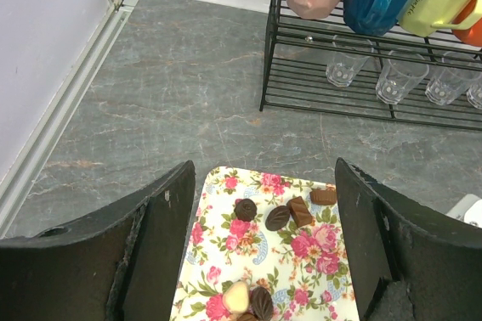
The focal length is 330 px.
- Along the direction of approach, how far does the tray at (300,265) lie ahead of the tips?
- Roughly 4.4 cm.
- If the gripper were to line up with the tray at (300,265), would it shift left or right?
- Right.
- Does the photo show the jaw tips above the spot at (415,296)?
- Yes.
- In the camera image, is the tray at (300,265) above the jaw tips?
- No.
